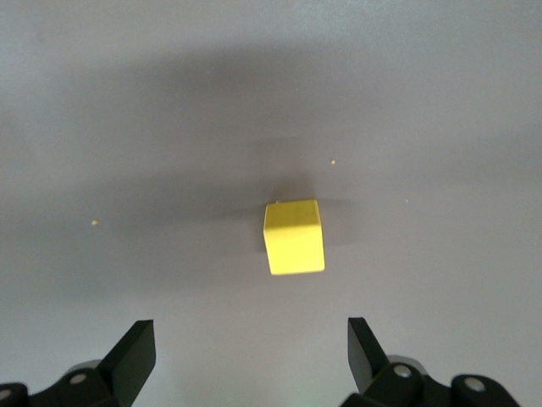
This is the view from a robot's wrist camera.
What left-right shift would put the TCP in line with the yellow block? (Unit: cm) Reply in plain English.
3 centimeters right to line up with the yellow block.
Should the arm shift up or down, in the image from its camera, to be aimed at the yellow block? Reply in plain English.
Nudge it up.
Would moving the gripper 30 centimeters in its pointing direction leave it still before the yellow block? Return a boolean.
false
